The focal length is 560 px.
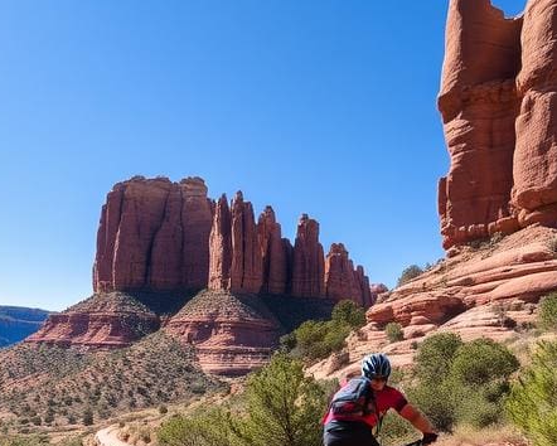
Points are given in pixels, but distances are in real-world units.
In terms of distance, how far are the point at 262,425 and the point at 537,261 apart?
894 inches

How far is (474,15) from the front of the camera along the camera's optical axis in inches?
1569

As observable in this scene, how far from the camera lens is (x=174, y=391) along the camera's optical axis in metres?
54.4

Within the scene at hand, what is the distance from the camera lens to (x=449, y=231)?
3834 cm

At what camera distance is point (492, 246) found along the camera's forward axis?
35.0 m

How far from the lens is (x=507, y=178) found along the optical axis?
121 ft

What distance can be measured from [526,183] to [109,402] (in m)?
37.7

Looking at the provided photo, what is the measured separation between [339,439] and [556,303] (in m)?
20.4

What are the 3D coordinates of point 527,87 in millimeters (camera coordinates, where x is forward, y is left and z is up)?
(36170, -12908, 6951)

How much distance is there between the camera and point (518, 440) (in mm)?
11258

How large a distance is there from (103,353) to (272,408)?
64459 millimetres

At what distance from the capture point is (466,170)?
37.6m

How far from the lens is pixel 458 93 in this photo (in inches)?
1522

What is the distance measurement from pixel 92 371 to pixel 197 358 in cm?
1309

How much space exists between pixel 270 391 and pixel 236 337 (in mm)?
60106

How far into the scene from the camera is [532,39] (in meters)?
37.0

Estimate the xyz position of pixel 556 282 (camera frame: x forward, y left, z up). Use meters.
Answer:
(27.81, -11.71, -2.95)

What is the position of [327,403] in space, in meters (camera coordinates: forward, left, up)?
(13.93, -1.13, -4.53)
